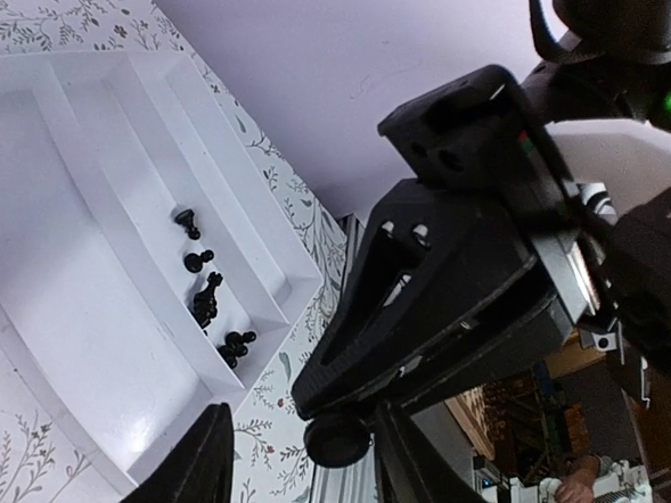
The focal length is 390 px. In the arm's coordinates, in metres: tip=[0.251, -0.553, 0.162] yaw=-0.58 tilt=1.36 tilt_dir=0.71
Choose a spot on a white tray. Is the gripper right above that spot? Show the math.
White tray: at (74, 156)
Spot straight below the gripper: (101, 444)
Offset right in the picture ≈ -0.075 m
Offset up in the picture ≈ 0.158 m
Picture right, in the arm's axes = (cos(yaw), sin(yaw)) = (cos(-0.58), sin(-0.58)) = (0.836, -0.548)
Picture up, in the arm's axes = (-sin(yaw), cos(yaw)) = (0.548, 0.836)
Move = offset right * picture right + offset up * picture up = -0.075 * (0.836, -0.548) + 0.158 * (0.548, 0.836) = (0.024, 0.173) m
Target = tip + move = (0.251, -0.553) + (0.024, 0.173) = (0.275, -0.380) m
Distance to move = sqrt(0.024^2 + 0.173^2) = 0.175 m
Lined up (within 0.02 m)? 0.175 >= 0.02, so no
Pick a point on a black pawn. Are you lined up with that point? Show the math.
Black pawn: at (194, 261)
Spot straight below the gripper: (101, 444)
Offset right in the picture ≈ 0.043 m
Offset up in the picture ≈ 0.152 m
Picture right, in the arm's axes = (cos(yaw), sin(yaw)) = (cos(-0.58), sin(-0.58)) = (0.836, -0.548)
Picture up, in the arm's axes = (-sin(yaw), cos(yaw)) = (0.548, 0.836)
Move = offset right * picture right + offset up * picture up = 0.043 * (0.836, -0.548) + 0.152 * (0.548, 0.836) = (0.119, 0.104) m
Target = tip + move = (0.251, -0.553) + (0.119, 0.104) = (0.370, -0.449) m
Distance to move = sqrt(0.119^2 + 0.104^2) = 0.158 m
Lined up (within 0.02 m)? 0.158 >= 0.02, so no
